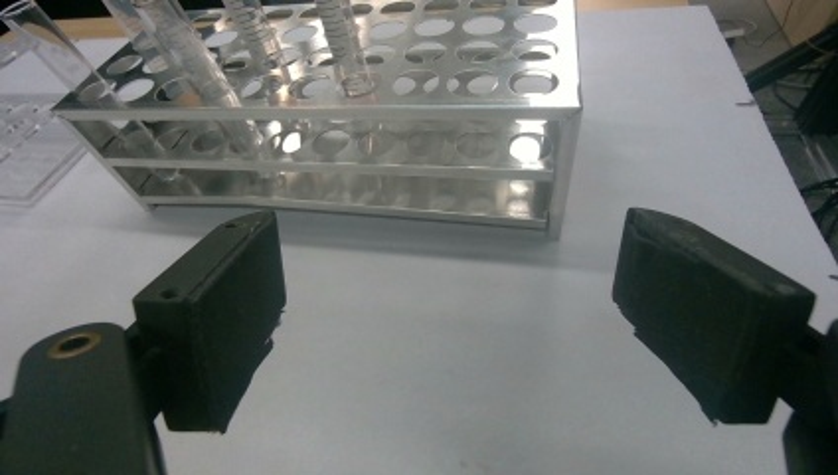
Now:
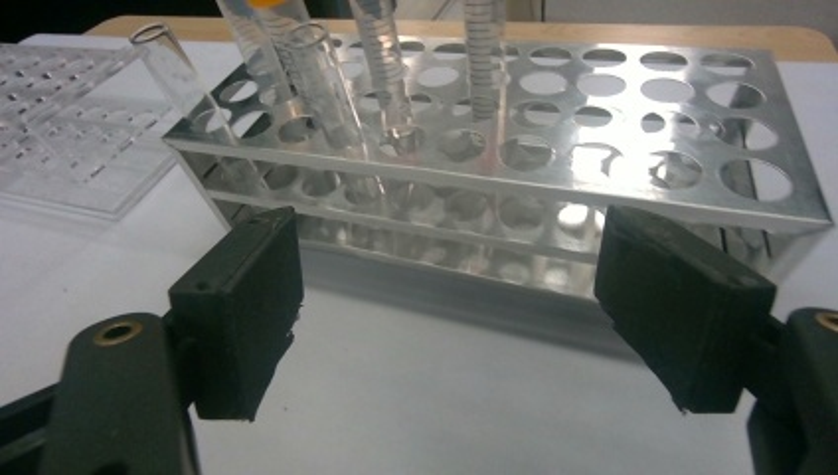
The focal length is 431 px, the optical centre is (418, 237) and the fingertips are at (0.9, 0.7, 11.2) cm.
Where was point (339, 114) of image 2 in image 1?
[211, 73]
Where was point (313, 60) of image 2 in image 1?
[179, 26]
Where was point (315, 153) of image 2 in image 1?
[196, 106]
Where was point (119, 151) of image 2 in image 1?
[24, 139]
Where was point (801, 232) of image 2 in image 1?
[564, 119]
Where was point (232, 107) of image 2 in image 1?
[116, 78]
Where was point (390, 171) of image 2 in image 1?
[269, 112]
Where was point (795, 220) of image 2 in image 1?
[558, 107]
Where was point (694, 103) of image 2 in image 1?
[504, 33]
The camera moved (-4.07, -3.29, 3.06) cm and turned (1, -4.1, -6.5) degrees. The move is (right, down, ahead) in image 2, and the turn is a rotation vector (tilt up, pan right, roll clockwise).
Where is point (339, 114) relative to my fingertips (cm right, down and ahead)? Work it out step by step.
Same point in image 1: (211, 73)
Lens distortion: small
Without the rotation = (211, 73) rotated by (-1, 4.1, 6.5) degrees = (267, 66)
Shift in x = 267 - 339 = -72 px
Pixels from centre = 267 - 418 = -151 px
Depth = (focal length * move right - pixels from centre * move ahead) / shift = (431 * (-4.07) - (-151) * 3.06) / (-72) = (-1754.17 - (-462.06)) / (-72) = -1292.11 / (-72) = 17.9 cm
Right of the camera = (x - centre x) * depth / focal length = (339 - 418) * 17.9 / 431 = -3.3 cm
Down from the camera = (y - centre y) * depth / focal length = (114 - 237) * 17.9 / 431 = -5.1 cm
Offset = (right, down, depth) - fingertips = (-3.3, -5.1, 17.9) - (0.9, 0.7, 11.2) = (-4.2, -5.8, 6.7) cm
Would closing now pinch that exact spot? no
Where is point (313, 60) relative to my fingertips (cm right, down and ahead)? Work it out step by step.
Same point in image 1: (179, 26)
Lens distortion: small
Without the rotation = (179, 26) rotated by (-1, 4.1, 6.5) degrees = (243, 19)
Shift in x = 243 - 313 = -70 px
Pixels from centre = 243 - 418 = -175 px
Depth = (focal length * move right - pixels from centre * move ahead) / shift = (431 * (-4.07) - (-175) * 3.06) / (-70) = (-1754.17 - (-535.5)) / (-70) = -1218.67 / (-70) = 17.4 cm
Right of the camera = (x - centre x) * depth / focal length = (313 - 418) * 17.4 / 431 = -4.2 cm
Down from the camera = (y - centre y) * depth / focal length = (60 - 237) * 17.4 / 431 = -7.1 cm
Offset = (right, down, depth) - fingertips = (-4.2, -7.1, 17.4) - (0.9, 0.7, 11.2) = (-5.1, -7.8, 6.2) cm
Would closing now pinch that exact spot? no
